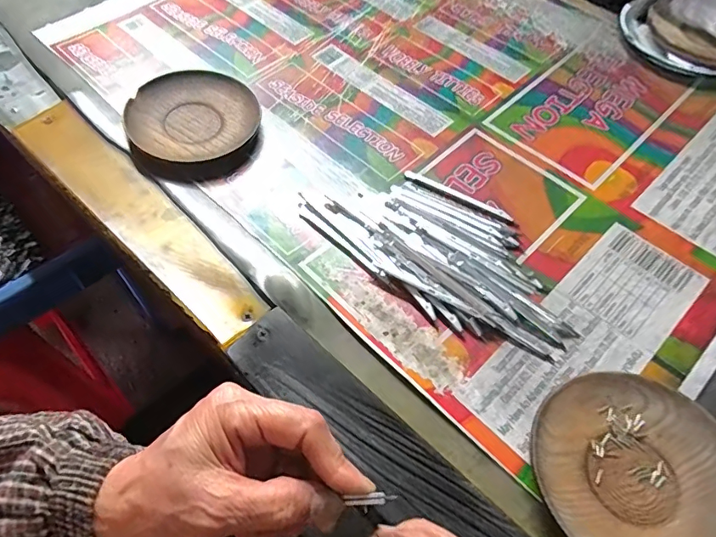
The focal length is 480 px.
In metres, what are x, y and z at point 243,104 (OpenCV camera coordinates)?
(-0.103, -0.146, 0.417)

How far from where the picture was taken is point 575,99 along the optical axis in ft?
1.608

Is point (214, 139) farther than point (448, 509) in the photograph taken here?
Yes

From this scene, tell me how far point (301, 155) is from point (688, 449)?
1.065 feet

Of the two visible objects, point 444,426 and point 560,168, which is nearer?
point 444,426

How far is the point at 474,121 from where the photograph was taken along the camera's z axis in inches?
17.88

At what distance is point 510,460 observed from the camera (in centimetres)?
29.9

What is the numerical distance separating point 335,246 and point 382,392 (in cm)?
11.6

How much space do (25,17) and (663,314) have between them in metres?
0.648

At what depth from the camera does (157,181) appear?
0.375 meters

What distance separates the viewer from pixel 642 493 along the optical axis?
0.297m

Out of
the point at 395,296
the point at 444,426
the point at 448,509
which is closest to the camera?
the point at 448,509

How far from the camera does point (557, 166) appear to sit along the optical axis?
1.440 ft

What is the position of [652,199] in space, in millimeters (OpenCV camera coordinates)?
(230, -55, 432)

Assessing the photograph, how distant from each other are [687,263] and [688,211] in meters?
0.053

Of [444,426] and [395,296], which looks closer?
[444,426]

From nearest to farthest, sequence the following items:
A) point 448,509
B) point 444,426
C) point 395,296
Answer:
1. point 448,509
2. point 444,426
3. point 395,296

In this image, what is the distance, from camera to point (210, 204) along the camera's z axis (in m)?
0.369

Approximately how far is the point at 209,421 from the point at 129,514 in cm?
5.1

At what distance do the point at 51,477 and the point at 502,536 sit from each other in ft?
0.761

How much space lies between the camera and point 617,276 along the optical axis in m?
0.385

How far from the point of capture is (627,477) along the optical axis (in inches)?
11.84

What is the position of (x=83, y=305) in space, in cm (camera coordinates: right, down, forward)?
(-59.1, 8.0, 95.2)
